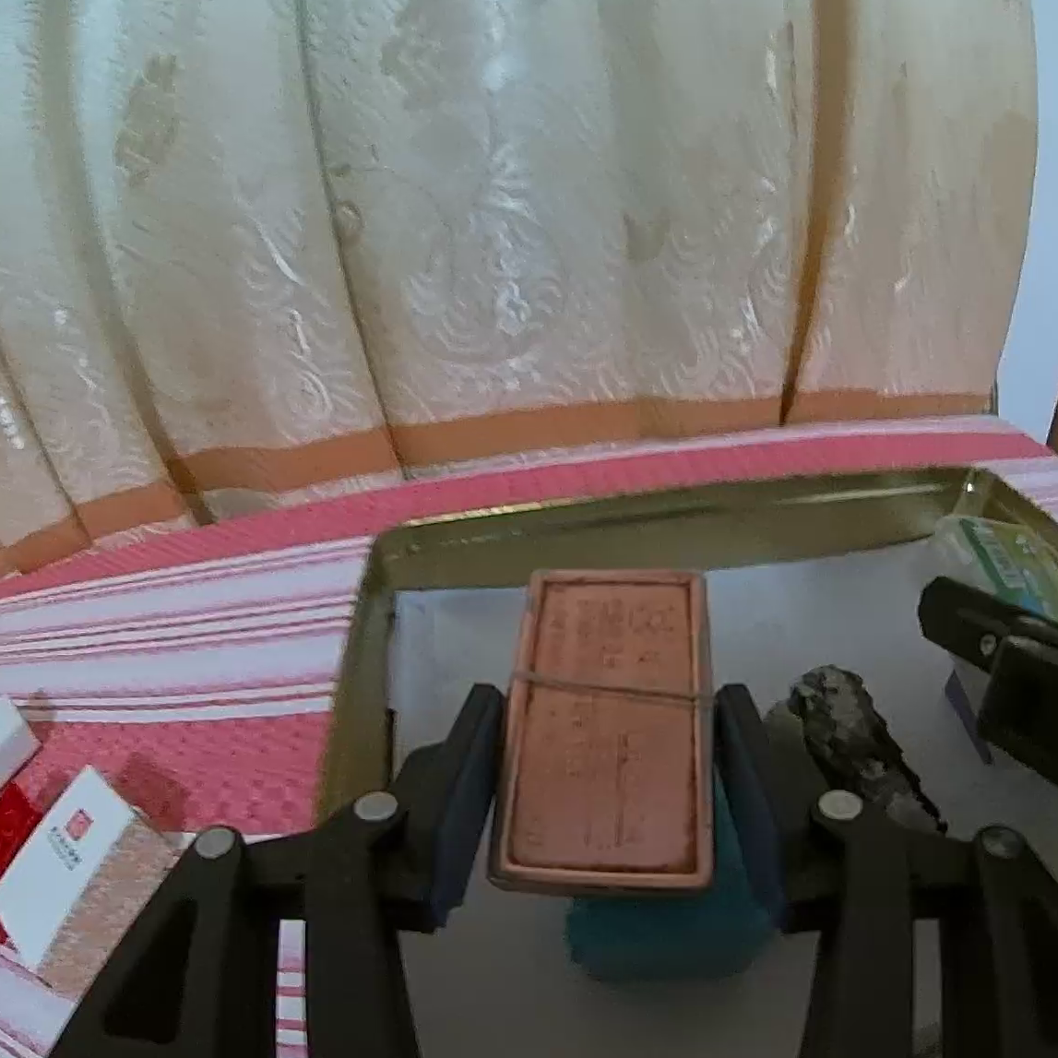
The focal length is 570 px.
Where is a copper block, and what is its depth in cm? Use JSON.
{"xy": [610, 719], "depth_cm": 10.7}
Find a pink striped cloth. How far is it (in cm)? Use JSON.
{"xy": [161, 590], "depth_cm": 24.3}
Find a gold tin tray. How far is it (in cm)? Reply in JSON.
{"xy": [366, 647], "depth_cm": 16.2}
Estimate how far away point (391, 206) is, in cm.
24.2
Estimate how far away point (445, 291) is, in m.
0.277
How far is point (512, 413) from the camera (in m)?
0.334
